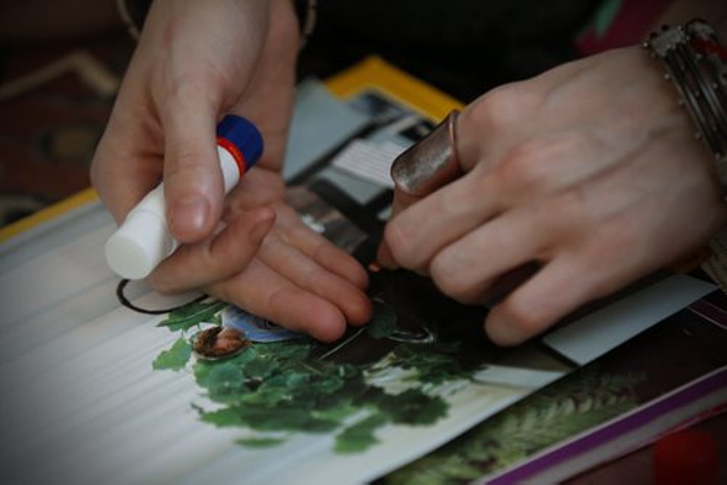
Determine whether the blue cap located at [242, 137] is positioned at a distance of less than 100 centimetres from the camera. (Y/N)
Y
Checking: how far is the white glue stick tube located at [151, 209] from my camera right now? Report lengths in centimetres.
51.5
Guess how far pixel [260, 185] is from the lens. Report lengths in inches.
23.9
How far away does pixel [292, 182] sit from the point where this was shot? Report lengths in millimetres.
636
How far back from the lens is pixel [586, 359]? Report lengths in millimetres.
497
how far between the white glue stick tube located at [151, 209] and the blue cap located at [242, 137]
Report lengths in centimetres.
6.0
